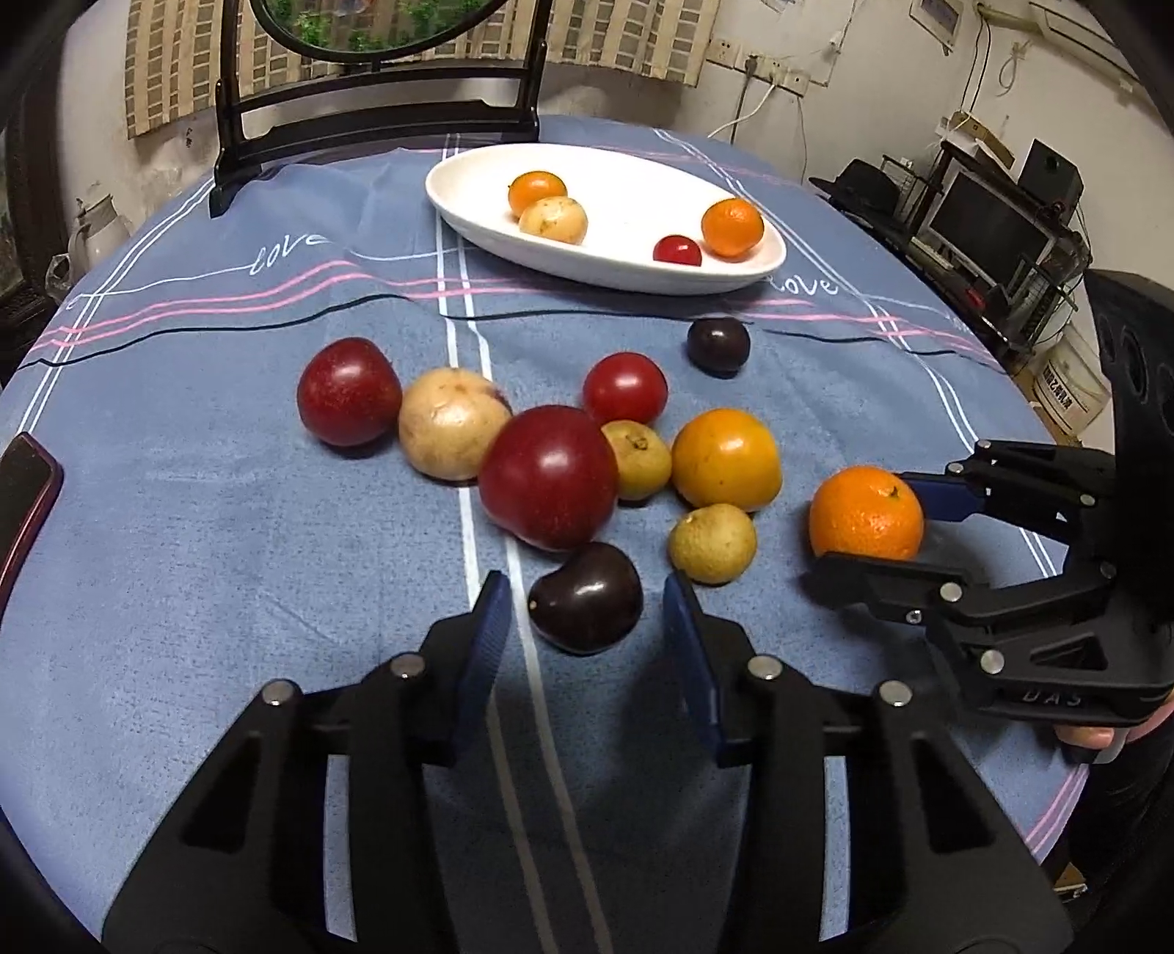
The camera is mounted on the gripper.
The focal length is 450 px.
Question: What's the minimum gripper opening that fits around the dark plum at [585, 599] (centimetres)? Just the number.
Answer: 3.0

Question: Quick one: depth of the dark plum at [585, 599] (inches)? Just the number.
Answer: 4.3

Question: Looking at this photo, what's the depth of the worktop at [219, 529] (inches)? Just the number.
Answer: 4.6

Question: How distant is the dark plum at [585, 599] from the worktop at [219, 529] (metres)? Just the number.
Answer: 0.127

